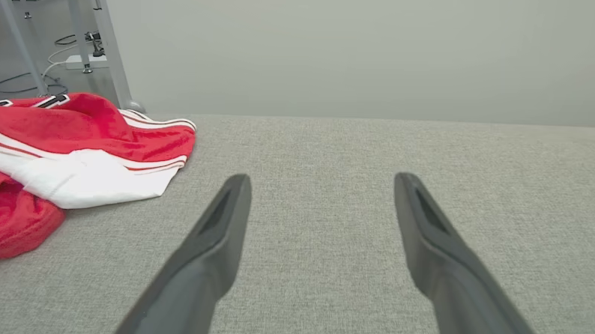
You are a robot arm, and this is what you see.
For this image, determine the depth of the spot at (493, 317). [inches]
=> 2.4 in
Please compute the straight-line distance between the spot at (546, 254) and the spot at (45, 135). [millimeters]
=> 418 mm
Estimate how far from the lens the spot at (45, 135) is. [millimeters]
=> 318 mm
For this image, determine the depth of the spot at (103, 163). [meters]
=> 0.307 m
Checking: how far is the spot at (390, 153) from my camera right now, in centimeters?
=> 37.7 cm
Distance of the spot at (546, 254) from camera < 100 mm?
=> no
